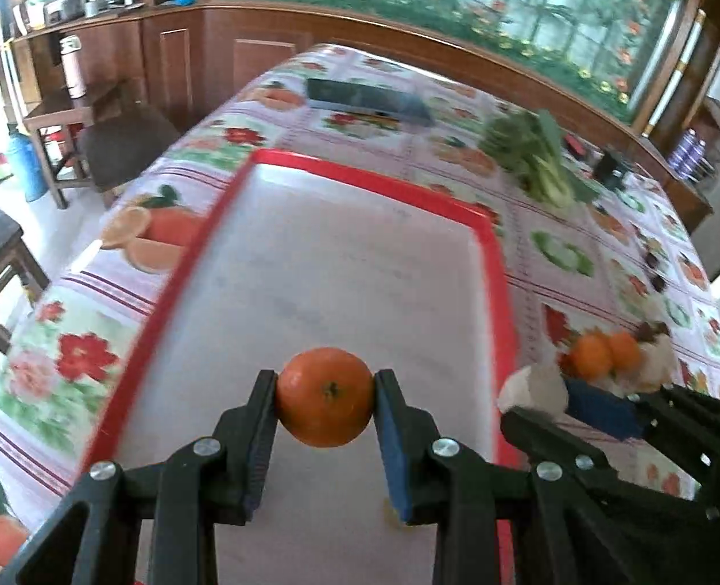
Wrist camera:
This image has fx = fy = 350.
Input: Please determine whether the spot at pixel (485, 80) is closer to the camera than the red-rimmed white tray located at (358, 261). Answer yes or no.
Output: no
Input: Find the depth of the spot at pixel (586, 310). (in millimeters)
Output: It's about 283 millimeters away.
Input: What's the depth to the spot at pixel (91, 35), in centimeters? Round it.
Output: It's 75 centimeters away.
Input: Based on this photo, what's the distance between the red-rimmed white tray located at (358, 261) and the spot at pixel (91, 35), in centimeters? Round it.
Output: I'd say 144 centimeters.
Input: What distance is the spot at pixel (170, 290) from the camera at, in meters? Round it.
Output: Close to 0.17 meters.
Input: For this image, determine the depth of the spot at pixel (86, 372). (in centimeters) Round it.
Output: I'd estimate 15 centimeters.
